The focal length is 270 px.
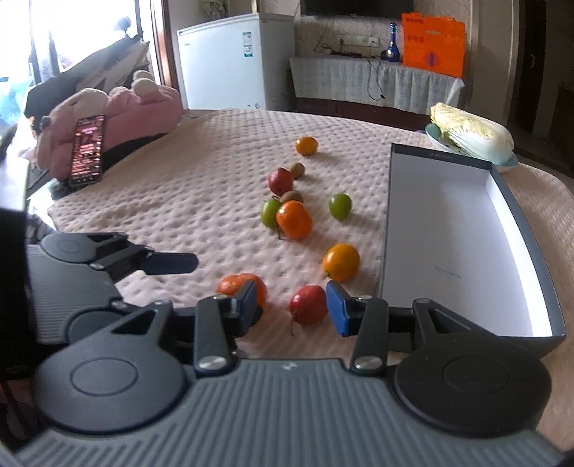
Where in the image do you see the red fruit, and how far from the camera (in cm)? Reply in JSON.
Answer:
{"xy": [309, 304], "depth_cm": 18.9}

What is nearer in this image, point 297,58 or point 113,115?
point 113,115

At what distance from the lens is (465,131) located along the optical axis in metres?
0.40

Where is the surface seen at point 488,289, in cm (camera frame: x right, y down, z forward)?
(19.4, 6.7, 20.3)

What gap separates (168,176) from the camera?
41.2 cm

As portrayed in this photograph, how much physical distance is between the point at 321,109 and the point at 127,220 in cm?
181.7

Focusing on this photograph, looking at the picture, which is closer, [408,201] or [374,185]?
[408,201]

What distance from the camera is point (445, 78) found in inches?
49.95

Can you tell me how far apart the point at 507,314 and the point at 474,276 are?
5.5 cm

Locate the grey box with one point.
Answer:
(527, 230)

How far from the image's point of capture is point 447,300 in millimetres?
202

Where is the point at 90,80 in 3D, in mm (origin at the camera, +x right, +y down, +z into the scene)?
(-930, -655, 838)

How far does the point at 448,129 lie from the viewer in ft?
1.44

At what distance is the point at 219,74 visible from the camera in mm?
1793

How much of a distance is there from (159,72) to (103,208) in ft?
7.60

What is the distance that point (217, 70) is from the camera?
1.77 m

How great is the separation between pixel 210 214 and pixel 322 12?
2.16 meters

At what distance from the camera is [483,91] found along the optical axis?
1.44 metres

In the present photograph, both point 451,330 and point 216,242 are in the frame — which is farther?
point 216,242
